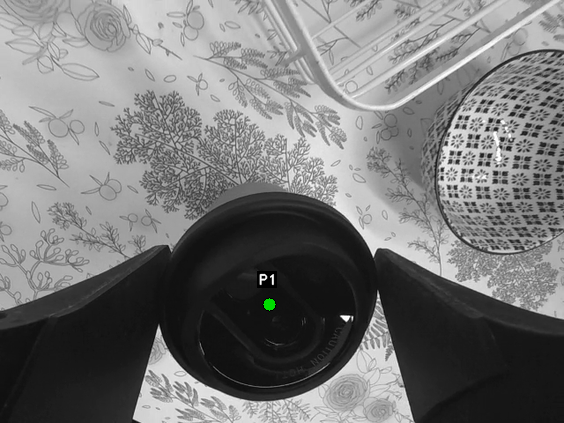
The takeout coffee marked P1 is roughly 8.6 cm across.
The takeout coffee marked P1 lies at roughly 13.9 cm from the camera.
